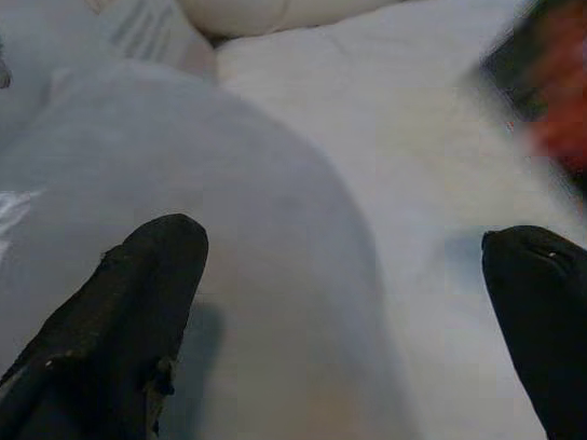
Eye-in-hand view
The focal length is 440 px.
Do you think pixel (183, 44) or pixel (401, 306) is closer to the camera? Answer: pixel (401, 306)
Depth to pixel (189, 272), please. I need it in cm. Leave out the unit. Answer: 9.6
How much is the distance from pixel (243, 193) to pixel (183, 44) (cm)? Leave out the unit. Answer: 64.6
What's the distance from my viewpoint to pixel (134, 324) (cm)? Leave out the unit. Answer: 6.9
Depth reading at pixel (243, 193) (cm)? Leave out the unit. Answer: 19.6
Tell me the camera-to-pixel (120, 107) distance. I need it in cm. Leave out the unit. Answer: 23.0
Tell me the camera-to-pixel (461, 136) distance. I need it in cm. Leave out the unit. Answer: 50.7
